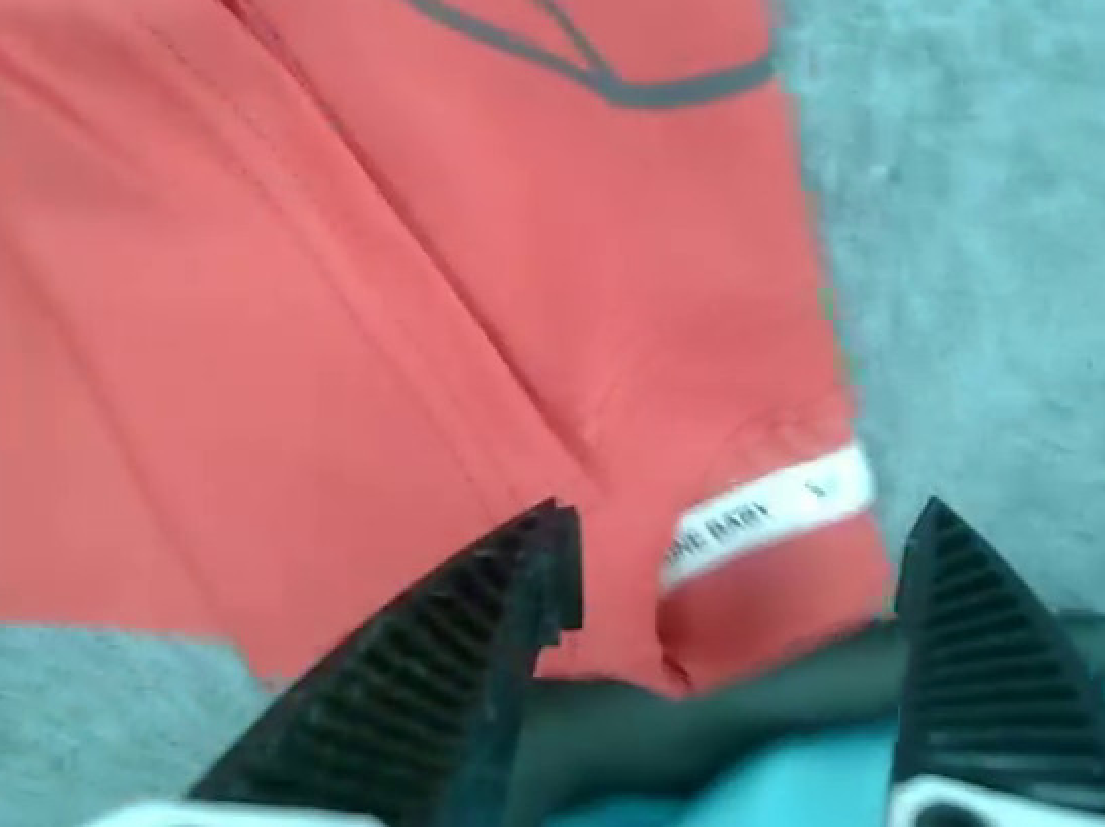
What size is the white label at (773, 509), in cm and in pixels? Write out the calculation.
True size ≈ 4.3 cm
Opposite edges: (668, 551), (872, 471)
Apparent size = sqrt((872 - 668)^2 + (551 - 471)^2) = 219 px
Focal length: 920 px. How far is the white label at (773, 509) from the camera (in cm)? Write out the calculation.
Distance from the camera = focal length * true size / apparent size = 920 * 4.3 / 219 = 18.1 cm
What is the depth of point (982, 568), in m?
0.11
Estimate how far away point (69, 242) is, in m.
0.16
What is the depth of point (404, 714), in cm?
9.2
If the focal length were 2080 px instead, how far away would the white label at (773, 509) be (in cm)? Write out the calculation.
Distance from the camera = focal length * true size / apparent size = 2080 * 4.3 / 219 = 40.8 cm
